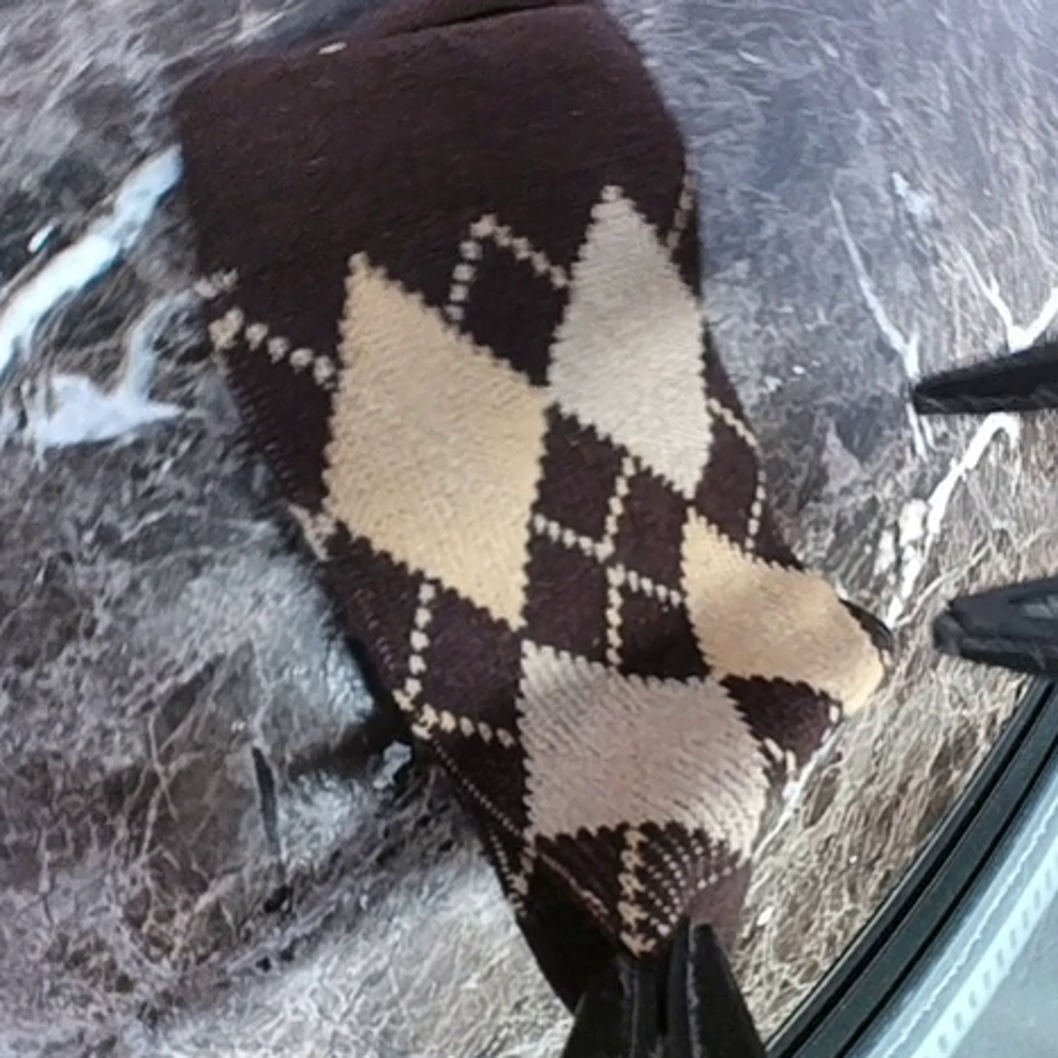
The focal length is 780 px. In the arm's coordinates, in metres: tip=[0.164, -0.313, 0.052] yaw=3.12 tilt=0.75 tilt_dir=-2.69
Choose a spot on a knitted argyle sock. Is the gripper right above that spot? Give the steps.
Knitted argyle sock: at (445, 193)
Spot straight below the gripper: (497, 837)
Gap right in the picture: about -0.011 m
Gap up in the picture: about 0.100 m
Picture right, in the arm's axes = (cos(yaw), sin(yaw)) = (cos(3.12), sin(3.12)) = (-1.000, 0.022)
Picture up, in the arm's axes = (-sin(yaw), cos(yaw)) = (-0.022, -1.000)
Move = gap right * picture right + gap up * picture up = -0.011 * (-1.000, 0.022) + 0.100 * (-0.022, -1.000) = (0.009, -0.100) m
Goal = tip + move = (0.164, -0.313) + (0.009, -0.100) = (0.173, -0.413) m
Length of the move = sqrt(0.009^2 + (-0.100)^2) = 0.100 m
Lined up (within 0.02 m)? 0.100 >= 0.02, so no
